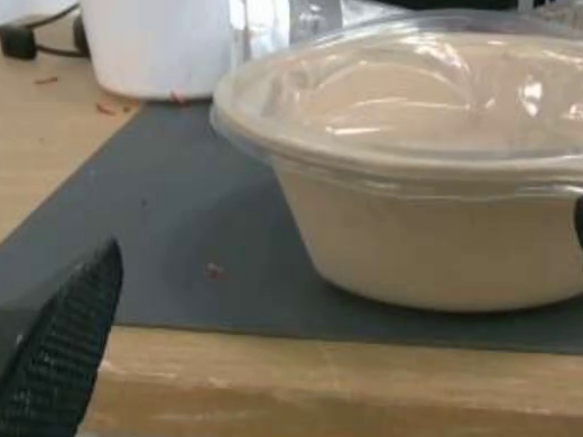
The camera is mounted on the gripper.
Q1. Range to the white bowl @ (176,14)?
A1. 417 mm.

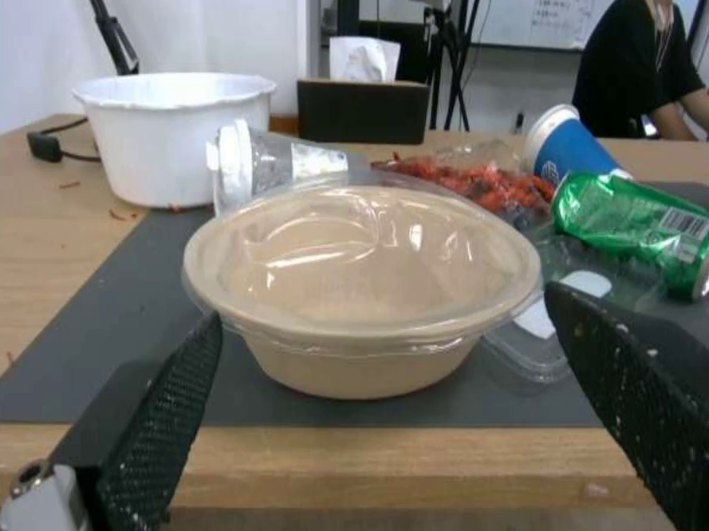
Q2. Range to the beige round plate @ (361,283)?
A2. 264 mm.

